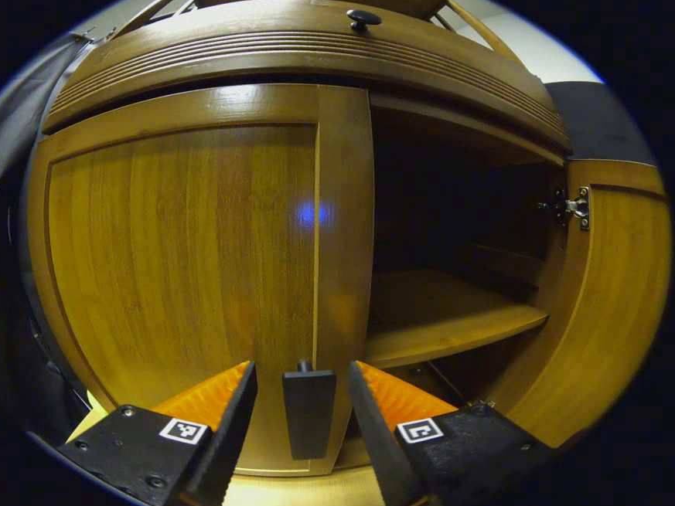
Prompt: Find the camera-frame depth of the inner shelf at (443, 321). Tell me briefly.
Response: About 23.5cm.

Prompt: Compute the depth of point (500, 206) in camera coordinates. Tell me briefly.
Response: Its depth is about 31.3cm.

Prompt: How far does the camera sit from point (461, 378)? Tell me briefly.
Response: Depth: 37.8cm.

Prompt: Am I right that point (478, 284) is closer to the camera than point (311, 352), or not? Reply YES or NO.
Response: NO.

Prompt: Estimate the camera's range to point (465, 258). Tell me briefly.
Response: It's roughly 41.5cm from the lens.

